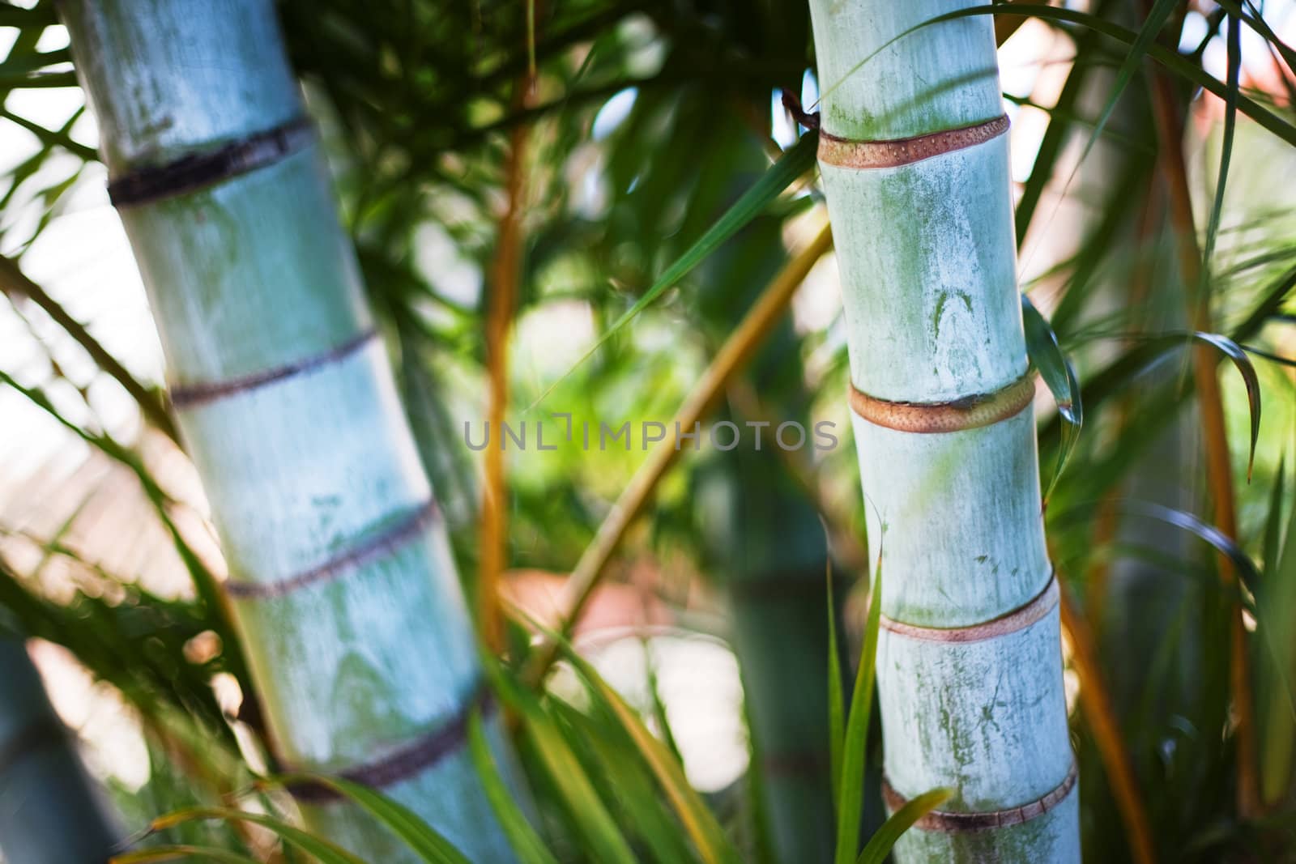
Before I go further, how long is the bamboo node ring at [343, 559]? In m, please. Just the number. 0.092
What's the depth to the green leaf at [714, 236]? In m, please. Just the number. 0.431
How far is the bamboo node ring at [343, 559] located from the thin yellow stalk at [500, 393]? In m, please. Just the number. 0.217
